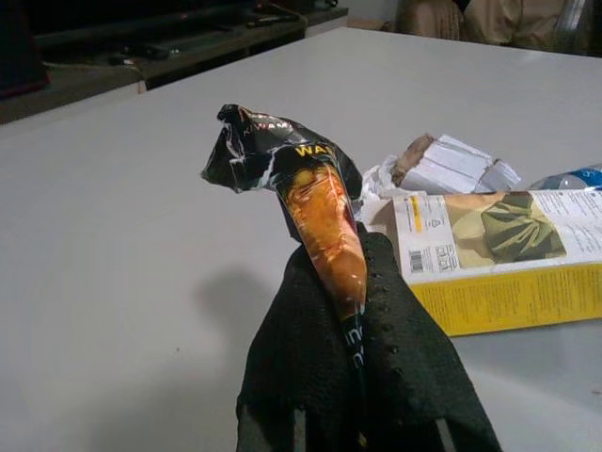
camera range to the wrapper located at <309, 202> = 7.5 cm.
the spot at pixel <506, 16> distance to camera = 110.7 cm.
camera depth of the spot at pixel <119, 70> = 94.6 cm.
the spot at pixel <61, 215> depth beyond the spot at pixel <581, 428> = 13.4 cm.
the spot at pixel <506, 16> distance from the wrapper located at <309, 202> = 133.7 cm.
